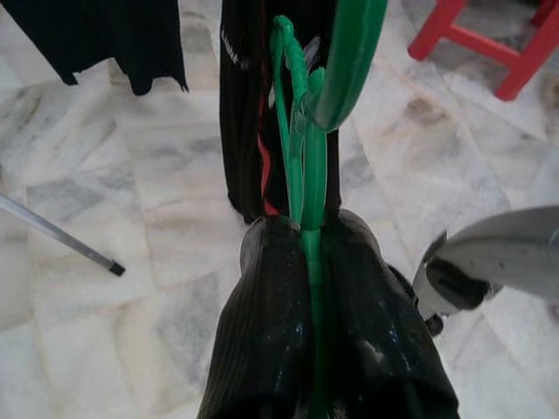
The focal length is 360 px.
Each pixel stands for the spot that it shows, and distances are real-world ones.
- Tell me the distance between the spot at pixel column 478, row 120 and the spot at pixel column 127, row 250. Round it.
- Roughly 104 centimetres in a straight line.
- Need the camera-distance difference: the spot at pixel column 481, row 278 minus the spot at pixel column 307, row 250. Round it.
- It's 33 centimetres farther away.
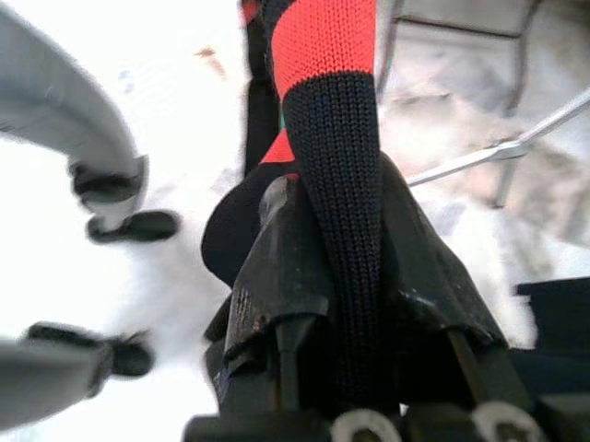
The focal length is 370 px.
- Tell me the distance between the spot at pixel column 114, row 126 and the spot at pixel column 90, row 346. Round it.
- Roughly 27 centimetres in a straight line.
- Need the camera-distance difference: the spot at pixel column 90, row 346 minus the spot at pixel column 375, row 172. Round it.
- It's 40 centimetres farther away.
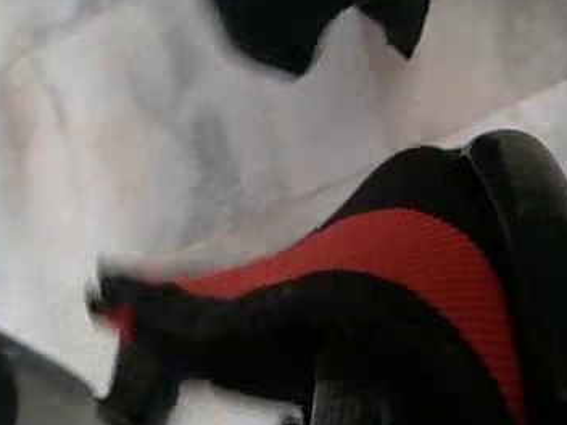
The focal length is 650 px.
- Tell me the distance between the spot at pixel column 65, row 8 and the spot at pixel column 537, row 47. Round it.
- Roughly 51 centimetres in a straight line.
